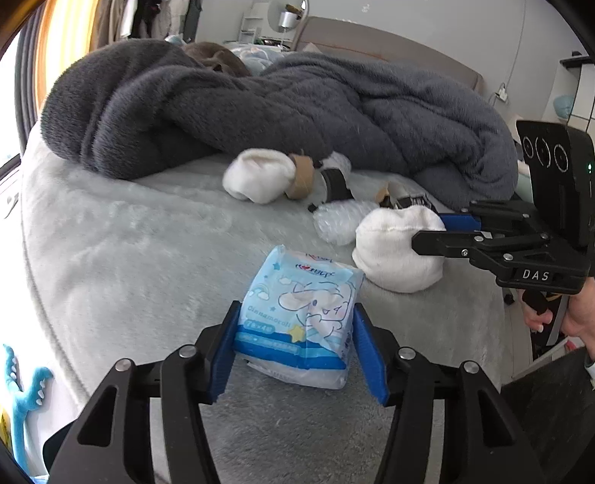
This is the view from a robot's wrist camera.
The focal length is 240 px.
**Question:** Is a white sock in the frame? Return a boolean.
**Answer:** True

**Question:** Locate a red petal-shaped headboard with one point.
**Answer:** No red petal-shaped headboard visible

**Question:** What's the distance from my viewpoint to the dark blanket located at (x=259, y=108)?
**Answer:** 241 mm

